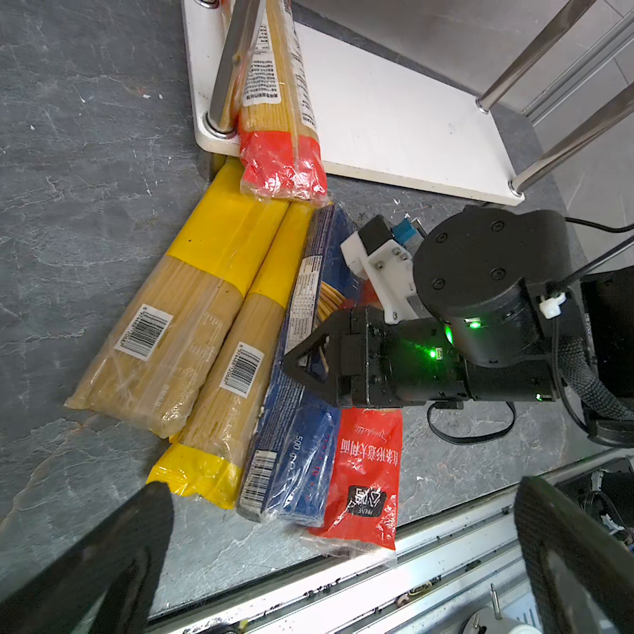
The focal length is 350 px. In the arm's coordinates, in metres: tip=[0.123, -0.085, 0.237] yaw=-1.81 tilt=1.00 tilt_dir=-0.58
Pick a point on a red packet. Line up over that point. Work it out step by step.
Red packet: pixel (362, 505)
Spot straight below the gripper: (205, 494)
Error right in the image ≈ 0.126 m
Error up in the image ≈ -0.008 m
Image right, in the arm's axes = (cos(yaw), sin(yaw)) = (cos(-1.81), sin(-1.81)) = (-0.237, -0.972)
Image up, in the arm's axes = (-sin(yaw), cos(yaw)) = (0.972, -0.237)
Move = error right × image right + error up × image up = 0.126 × (-0.237, -0.972) + (-0.008) × (0.972, -0.237) = (-0.038, -0.121) m
Goal = tip + move = (0.123, -0.085) + (-0.038, -0.121) = (0.085, -0.206) m
Length of the move = √((-0.038)² + (-0.121)²) = 0.127 m
Lined up already (within 0.02 m)? 0.127 ≥ 0.02, so no
